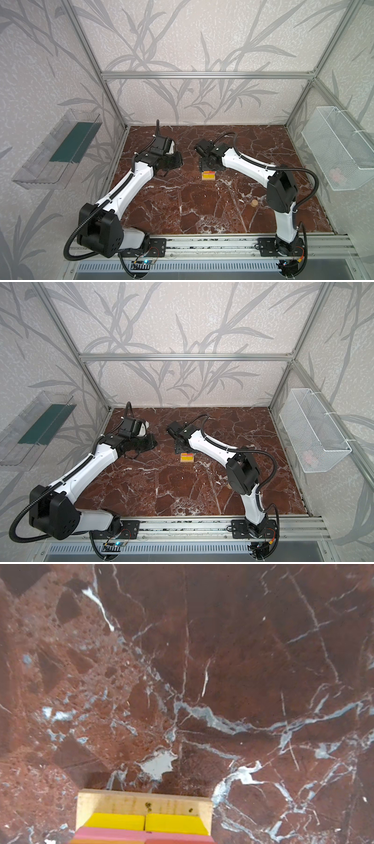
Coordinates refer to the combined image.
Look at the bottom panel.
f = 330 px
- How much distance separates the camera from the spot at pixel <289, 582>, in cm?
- approximately 20.9 cm
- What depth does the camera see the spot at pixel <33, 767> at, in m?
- approximately 0.186 m
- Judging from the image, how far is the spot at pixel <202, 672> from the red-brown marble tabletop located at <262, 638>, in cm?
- approximately 3.9 cm
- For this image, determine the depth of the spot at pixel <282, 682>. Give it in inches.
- approximately 8.0 in
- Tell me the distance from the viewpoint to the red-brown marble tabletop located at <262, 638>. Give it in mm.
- approximately 204 mm
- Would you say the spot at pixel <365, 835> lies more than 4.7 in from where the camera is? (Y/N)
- Y
